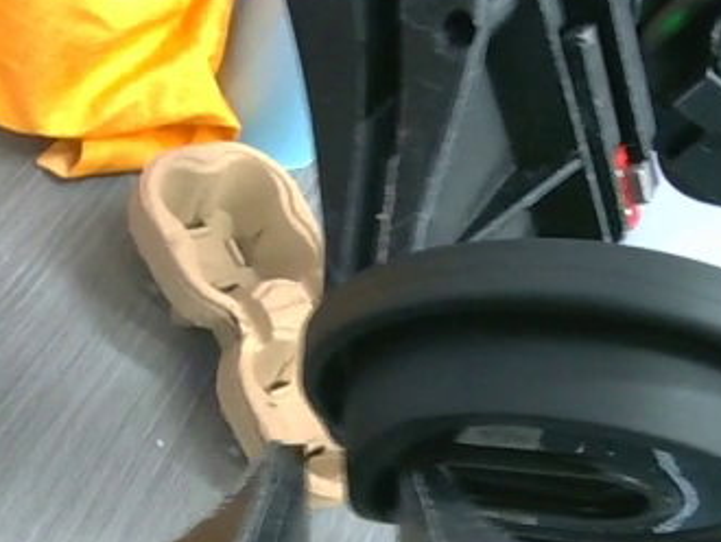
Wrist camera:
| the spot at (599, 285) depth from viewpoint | 10.7 centimeters |
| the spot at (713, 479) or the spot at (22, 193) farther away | the spot at (22, 193) |
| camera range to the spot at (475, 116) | 18.4 centimeters |
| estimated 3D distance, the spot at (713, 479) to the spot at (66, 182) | 46.2 centimeters |
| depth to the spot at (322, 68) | 19.3 centimeters |
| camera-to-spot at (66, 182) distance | 51.2 centimeters |
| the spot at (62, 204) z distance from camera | 50.3 centimeters |
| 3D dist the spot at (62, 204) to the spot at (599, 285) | 44.6 centimeters |
